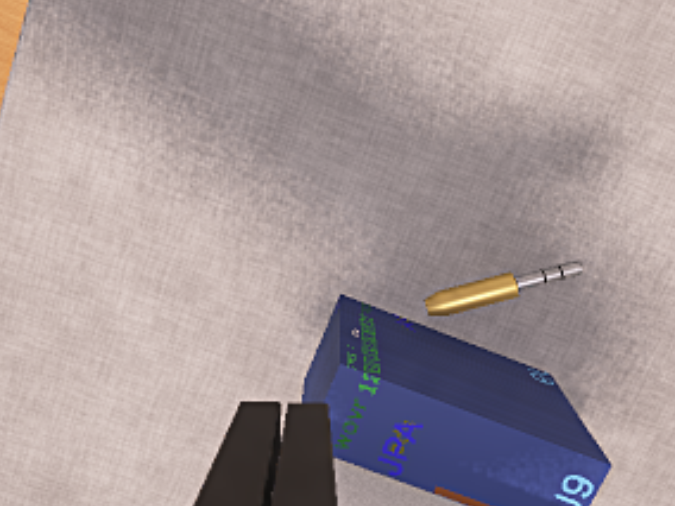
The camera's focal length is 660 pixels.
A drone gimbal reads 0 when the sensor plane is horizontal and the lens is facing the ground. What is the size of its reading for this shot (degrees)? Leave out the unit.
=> 16
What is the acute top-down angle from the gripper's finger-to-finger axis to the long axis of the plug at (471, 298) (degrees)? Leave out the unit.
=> 18
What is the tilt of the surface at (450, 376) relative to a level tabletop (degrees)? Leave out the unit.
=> 90
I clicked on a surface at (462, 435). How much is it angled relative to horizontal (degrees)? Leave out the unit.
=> 0
